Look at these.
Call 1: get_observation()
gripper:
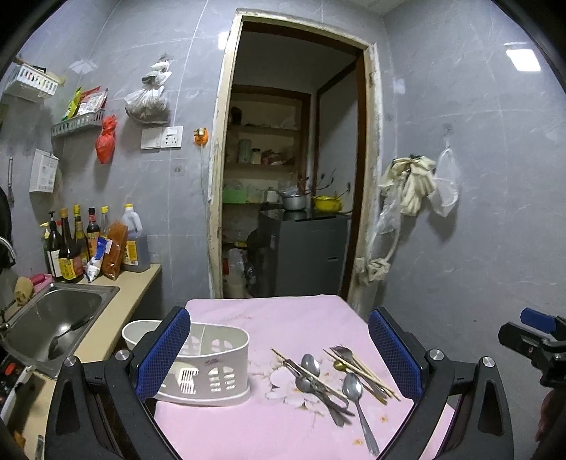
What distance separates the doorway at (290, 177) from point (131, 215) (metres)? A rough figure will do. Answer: 1.7 m
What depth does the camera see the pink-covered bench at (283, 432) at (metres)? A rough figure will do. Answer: 0.2 m
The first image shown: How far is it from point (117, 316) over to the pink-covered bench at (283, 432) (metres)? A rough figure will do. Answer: 0.5 m
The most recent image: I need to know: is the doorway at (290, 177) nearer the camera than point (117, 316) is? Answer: no
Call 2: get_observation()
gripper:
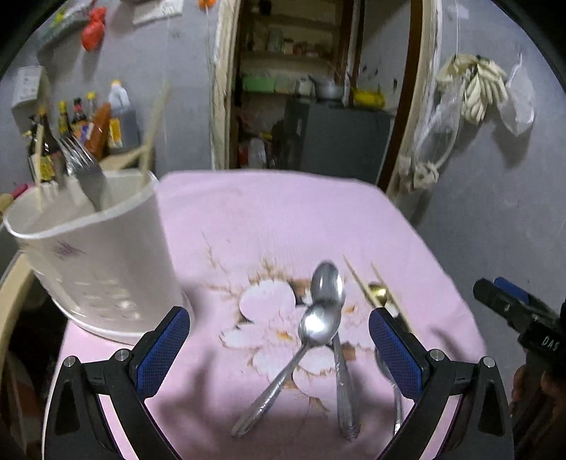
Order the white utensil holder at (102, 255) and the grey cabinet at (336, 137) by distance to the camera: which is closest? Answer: the white utensil holder
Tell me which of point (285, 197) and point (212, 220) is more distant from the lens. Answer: point (285, 197)
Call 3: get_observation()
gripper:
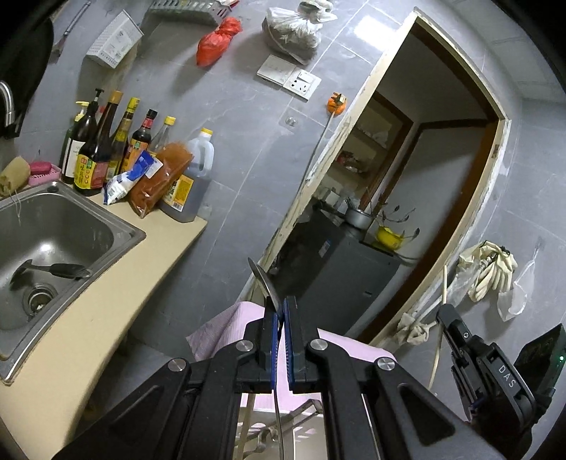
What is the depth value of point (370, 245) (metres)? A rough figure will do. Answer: 1.1 m
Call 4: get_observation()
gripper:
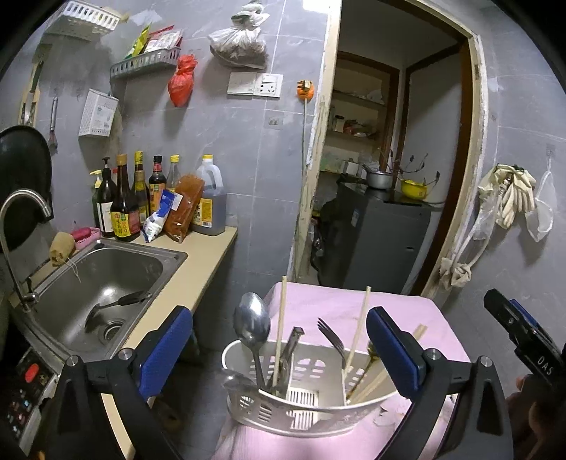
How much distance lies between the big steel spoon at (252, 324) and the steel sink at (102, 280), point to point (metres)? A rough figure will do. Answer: 0.6 m
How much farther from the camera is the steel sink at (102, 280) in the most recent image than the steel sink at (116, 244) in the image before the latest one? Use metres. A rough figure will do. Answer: 0.2 m
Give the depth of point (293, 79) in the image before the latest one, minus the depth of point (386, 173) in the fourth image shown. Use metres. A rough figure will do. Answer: -0.8 m
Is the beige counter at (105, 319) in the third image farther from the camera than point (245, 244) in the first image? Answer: no
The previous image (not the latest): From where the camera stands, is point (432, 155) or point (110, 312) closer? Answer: point (110, 312)
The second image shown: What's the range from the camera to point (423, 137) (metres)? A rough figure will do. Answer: 0.5 m
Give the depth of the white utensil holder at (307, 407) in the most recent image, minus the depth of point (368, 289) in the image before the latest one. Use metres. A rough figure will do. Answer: -1.1 m
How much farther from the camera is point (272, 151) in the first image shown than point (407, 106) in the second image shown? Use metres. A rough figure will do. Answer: 1.4 m
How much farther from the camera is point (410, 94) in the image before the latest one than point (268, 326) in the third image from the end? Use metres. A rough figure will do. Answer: 1.2 m
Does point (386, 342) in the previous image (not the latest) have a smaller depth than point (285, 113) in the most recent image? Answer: no
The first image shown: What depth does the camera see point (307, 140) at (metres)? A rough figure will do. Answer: 2.0 m
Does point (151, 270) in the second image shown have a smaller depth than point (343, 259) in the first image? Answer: yes
